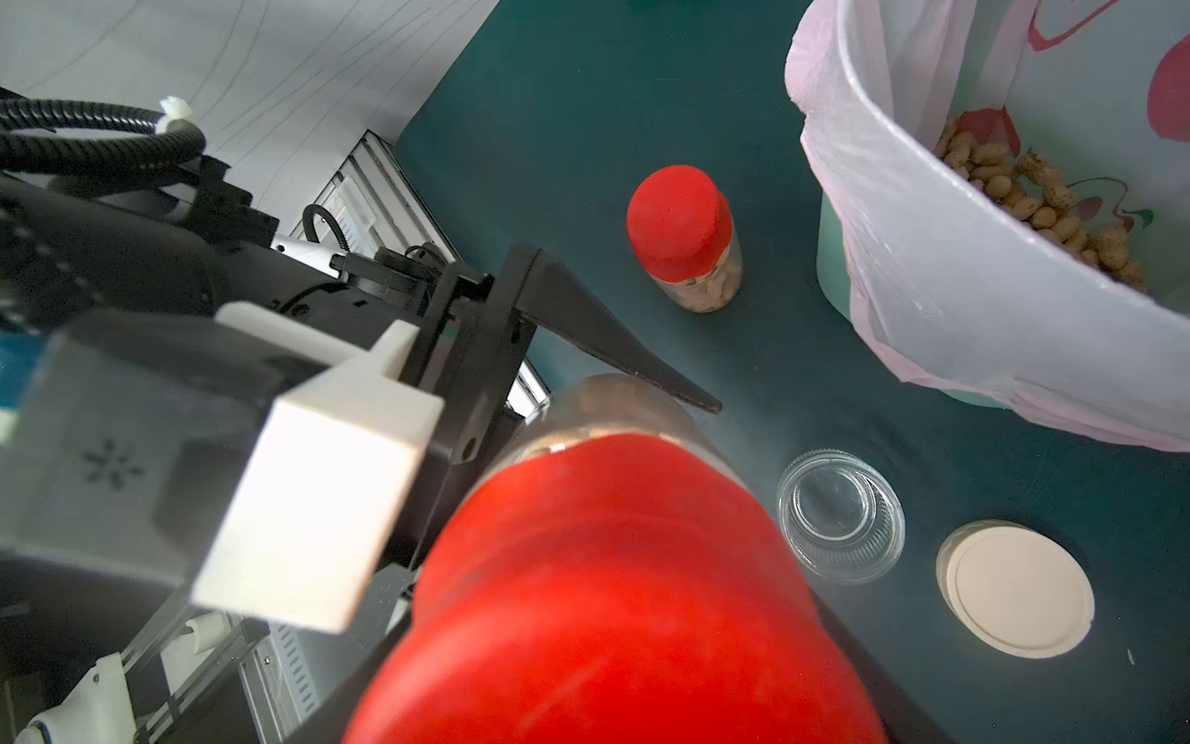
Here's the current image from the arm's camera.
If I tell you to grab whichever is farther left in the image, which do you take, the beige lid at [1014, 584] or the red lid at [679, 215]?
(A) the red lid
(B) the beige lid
(A)
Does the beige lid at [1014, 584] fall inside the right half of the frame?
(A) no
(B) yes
(B)
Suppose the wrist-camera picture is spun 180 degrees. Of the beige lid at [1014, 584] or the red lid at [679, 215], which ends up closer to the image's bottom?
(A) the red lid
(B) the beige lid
(A)
